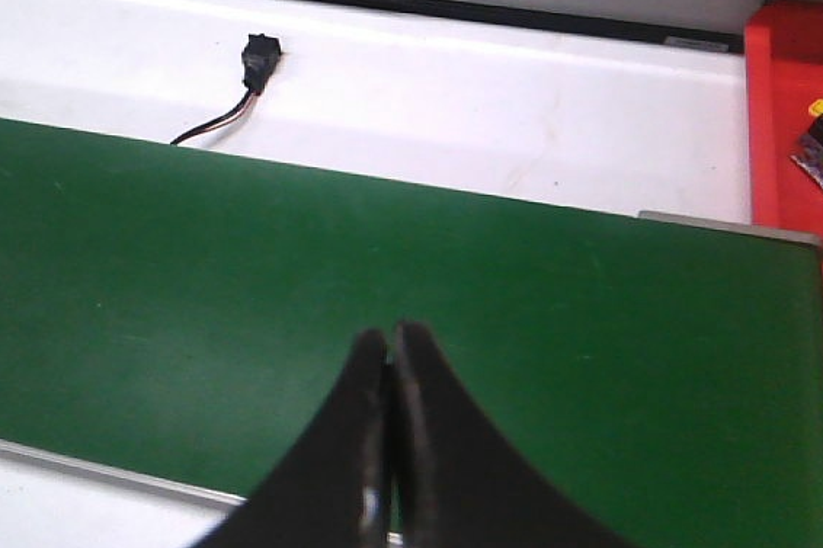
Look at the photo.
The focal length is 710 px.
In the left-right direction, how far is the red tray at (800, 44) from the fingers? I need it in inches.

right 9.5 inches

Is the gripper going to be short of the red tray even after moving 7.1 inches in the direction it points?

yes

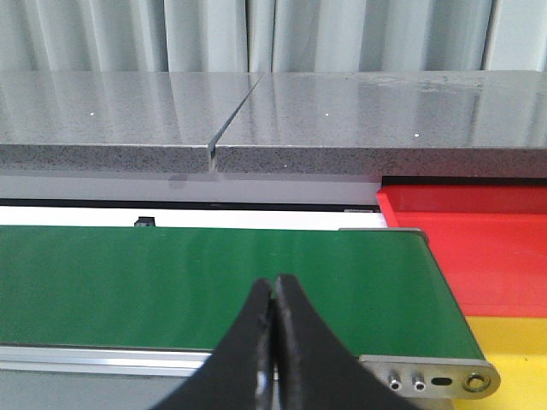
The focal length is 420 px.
In the left-right direction, how far is the yellow tray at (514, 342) from the fingers? I need it in inches.

right 7.5 inches

Is the gripper going to be short of the yellow tray even after moving 5 inches in the direction it points?

yes

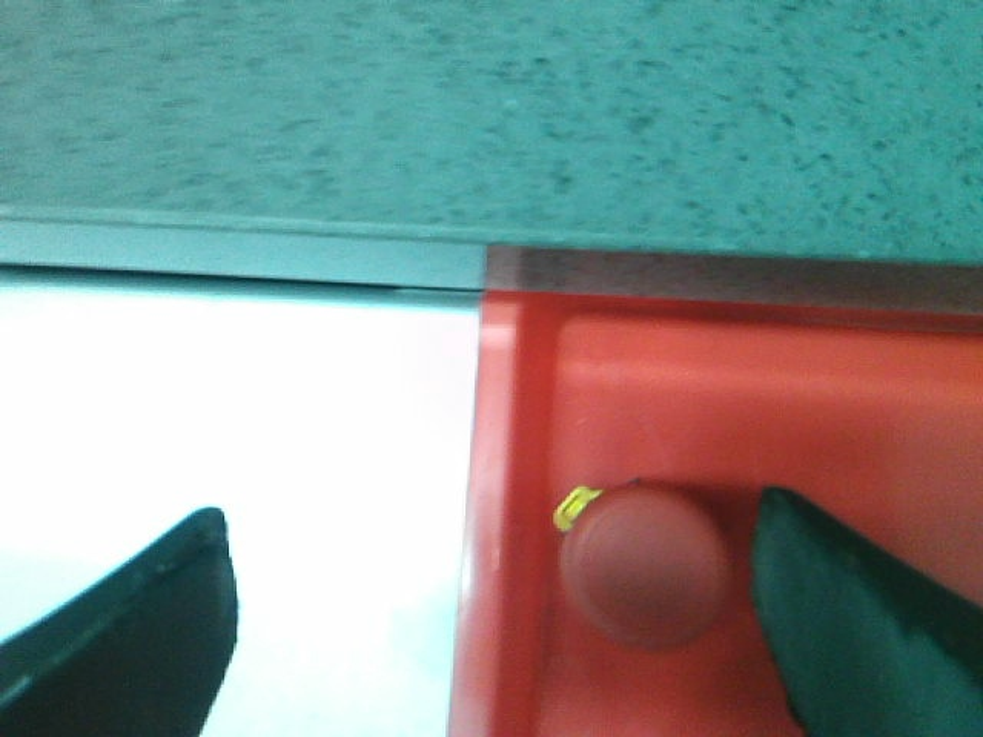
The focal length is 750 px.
In the left-right direction, how far is the red tray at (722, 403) from the fingers? I need it in inches.

right 2.9 inches

Is the gripper going to be short of the red tray even after moving 3 inches in the direction it points?

yes

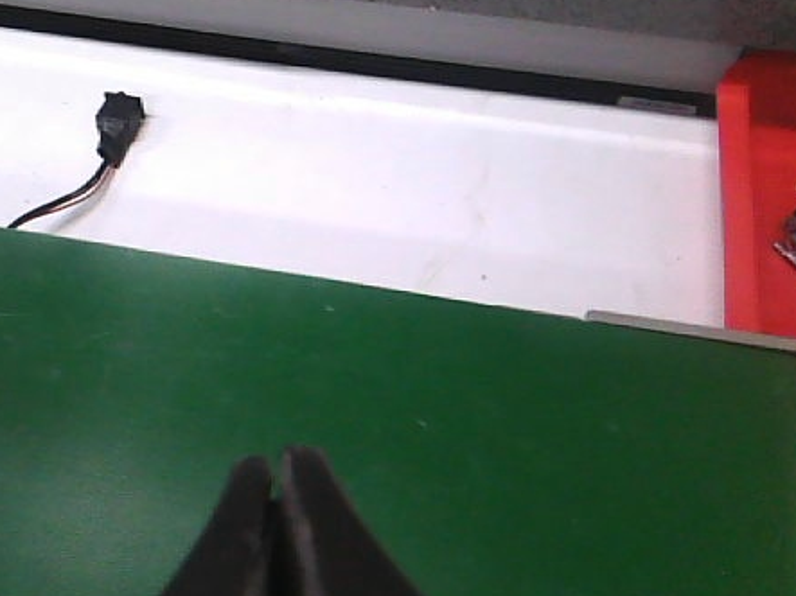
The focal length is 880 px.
In the left-right direction, how far is the red tray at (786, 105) from the fingers? I need it in inches.

right 9.5 inches

Is the gripper going to be short of the red tray even after moving 7.8 inches in the direction it points?

yes

